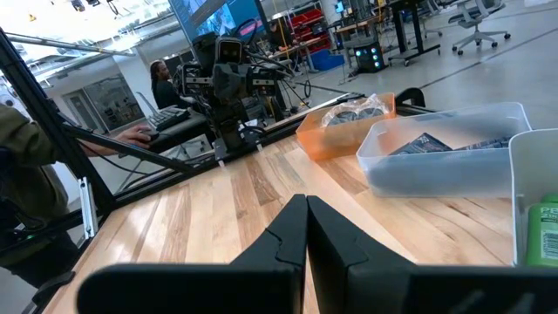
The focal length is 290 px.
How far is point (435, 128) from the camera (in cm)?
43.6
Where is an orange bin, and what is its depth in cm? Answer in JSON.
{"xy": [330, 142], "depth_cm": 54.3}
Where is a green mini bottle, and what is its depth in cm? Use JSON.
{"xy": [543, 210], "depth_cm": 24.8}
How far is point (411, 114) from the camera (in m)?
0.598
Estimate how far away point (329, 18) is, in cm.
479.9
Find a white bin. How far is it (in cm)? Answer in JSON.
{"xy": [464, 173], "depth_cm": 32.1}
